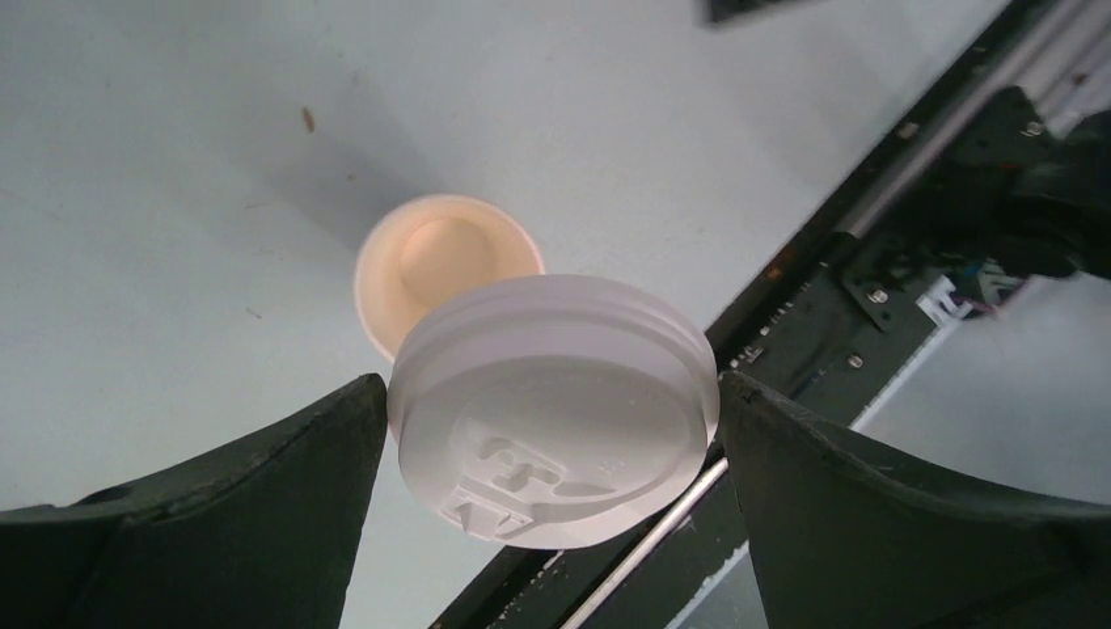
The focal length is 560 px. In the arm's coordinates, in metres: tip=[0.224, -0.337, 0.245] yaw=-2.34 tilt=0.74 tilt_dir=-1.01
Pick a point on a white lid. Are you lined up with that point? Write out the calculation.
White lid: at (553, 385)
Spot straight below the gripper: (552, 383)
Error right in the image ≈ -0.005 m
Error up in the image ≈ 0.006 m
Image right, in the arm's axes = (cos(yaw), sin(yaw)) = (cos(-2.34), sin(-2.34)) = (-0.696, -0.718)
Image up, in the arm's axes = (-sin(yaw), cos(yaw)) = (0.718, -0.696)
Move = error right × image right + error up × image up = -0.005 × (-0.696, -0.718) + 0.006 × (0.718, -0.696) = (0.008, -0.001) m
New position = tip + move = (0.224, -0.337) + (0.008, -0.001) = (0.232, -0.338) m
Length of the move = √(0.008² + (-0.001)²) = 0.008 m
Lined up (within 0.02 m)? 0.008 < 0.02, so yes
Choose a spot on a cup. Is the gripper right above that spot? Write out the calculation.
Cup: at (446, 245)
Spot straight below the gripper: (552, 383)
Error right in the image ≈ -0.023 m
Error up in the image ≈ 0.027 m
Image right, in the arm's axes = (cos(yaw), sin(yaw)) = (cos(-2.34), sin(-2.34)) = (-0.696, -0.718)
Image up, in the arm's axes = (-sin(yaw), cos(yaw)) = (0.718, -0.696)
Move = error right × image right + error up × image up = -0.023 × (-0.696, -0.718) + 0.027 × (0.718, -0.696) = (0.035, -0.002) m
New position = tip + move = (0.224, -0.337) + (0.035, -0.002) = (0.259, -0.339) m
Length of the move = √(0.035² + (-0.002)²) = 0.035 m
Lined up (within 0.02 m)? 0.035 ≥ 0.02, so no
